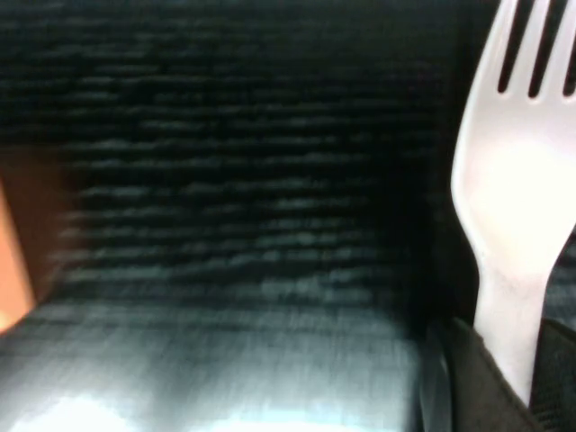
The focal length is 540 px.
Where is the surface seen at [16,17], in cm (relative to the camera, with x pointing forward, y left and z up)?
(13.3, 6.5, 5.0)

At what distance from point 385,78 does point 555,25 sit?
41 mm

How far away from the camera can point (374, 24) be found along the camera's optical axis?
13.3cm

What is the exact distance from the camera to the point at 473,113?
0.428ft

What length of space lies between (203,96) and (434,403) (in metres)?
0.09

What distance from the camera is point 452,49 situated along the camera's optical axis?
5.22 inches

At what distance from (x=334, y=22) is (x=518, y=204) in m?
0.06

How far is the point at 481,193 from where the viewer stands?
0.13m

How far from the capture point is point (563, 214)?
13.1cm

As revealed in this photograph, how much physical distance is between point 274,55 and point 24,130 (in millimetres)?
66

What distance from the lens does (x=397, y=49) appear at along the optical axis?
0.13 metres

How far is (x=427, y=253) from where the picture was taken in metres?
0.14

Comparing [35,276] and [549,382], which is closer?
[549,382]

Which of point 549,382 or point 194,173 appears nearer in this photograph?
point 549,382

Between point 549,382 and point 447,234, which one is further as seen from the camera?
point 447,234

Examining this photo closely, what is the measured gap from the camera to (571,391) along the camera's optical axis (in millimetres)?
94

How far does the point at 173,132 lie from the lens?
139 millimetres

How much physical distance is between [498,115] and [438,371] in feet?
0.21

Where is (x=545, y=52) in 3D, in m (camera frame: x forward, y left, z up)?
(0.129, -0.061, 0.040)

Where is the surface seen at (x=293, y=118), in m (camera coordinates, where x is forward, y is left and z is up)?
(0.138, -0.002, 0.027)
